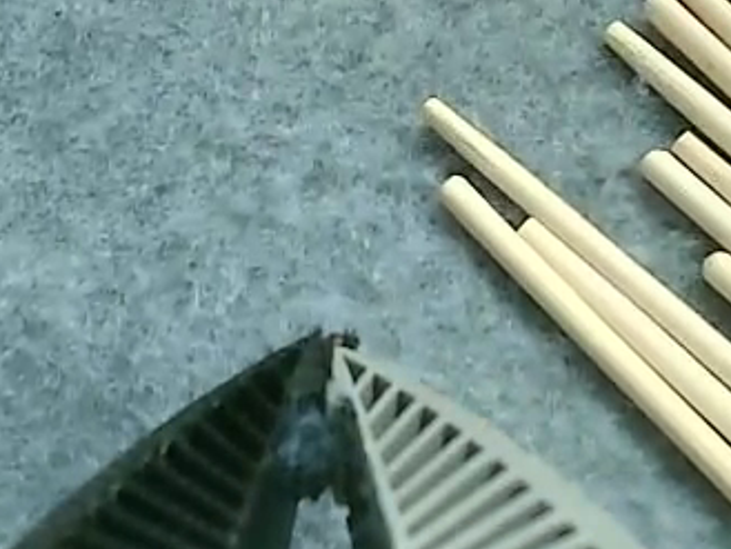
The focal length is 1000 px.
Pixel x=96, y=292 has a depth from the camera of 16.8cm.
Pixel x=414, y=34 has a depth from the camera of 17.8cm.
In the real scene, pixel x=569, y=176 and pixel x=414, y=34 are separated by 3.9cm, point to point.
